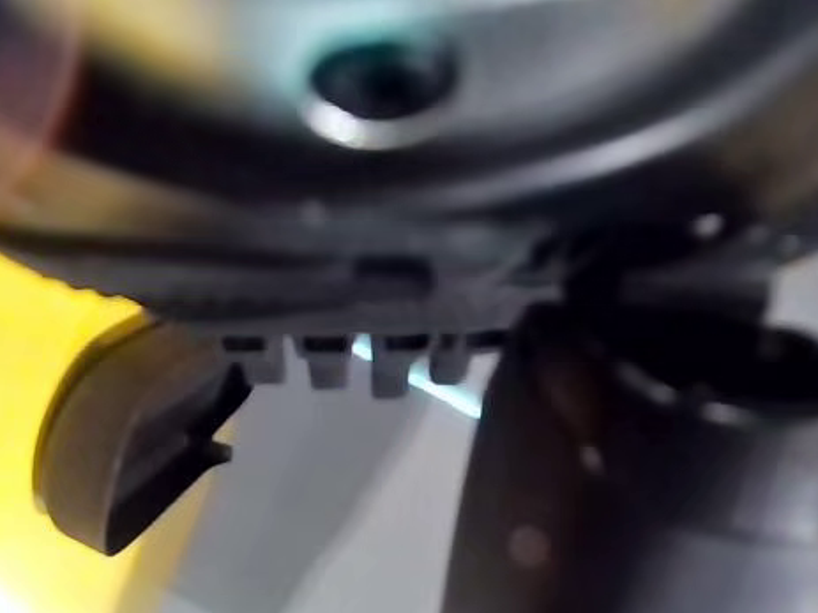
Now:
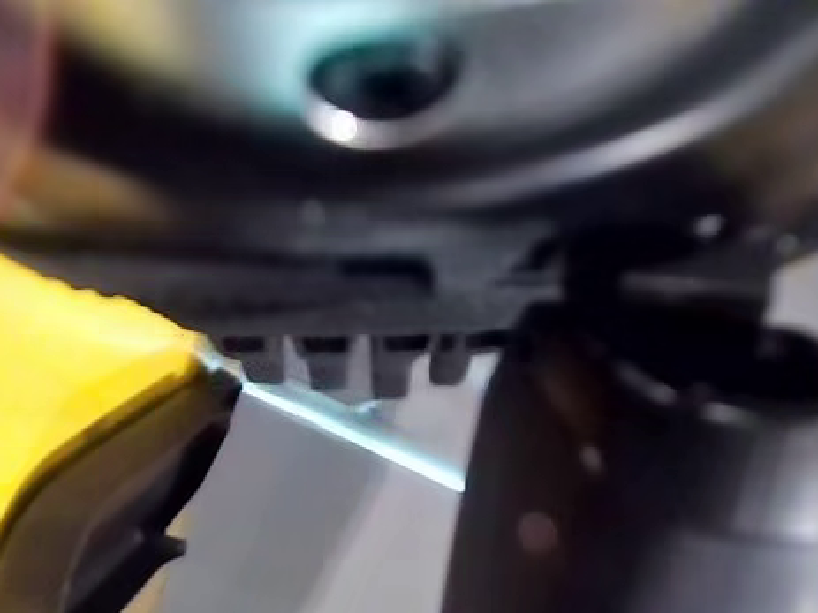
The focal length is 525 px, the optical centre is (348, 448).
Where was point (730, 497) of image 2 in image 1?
on the gripper
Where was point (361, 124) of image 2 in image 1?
moved
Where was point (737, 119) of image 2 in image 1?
on the gripper
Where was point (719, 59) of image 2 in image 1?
on the gripper
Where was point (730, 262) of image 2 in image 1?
on the gripper
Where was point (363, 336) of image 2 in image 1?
on the gripper
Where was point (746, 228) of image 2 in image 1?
on the gripper
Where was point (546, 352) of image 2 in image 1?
on the gripper
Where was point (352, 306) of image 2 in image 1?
on the gripper
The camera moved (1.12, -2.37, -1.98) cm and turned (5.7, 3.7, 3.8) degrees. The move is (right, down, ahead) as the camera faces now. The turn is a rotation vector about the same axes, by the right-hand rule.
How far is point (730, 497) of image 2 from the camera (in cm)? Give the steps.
Same point in image 1: it moves with the camera, so can't triangulate
Depth ~ 4.3 cm
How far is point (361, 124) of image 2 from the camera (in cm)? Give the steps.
Same point in image 1: it moved, so can't triangulate
Depth ~ 5.1 cm
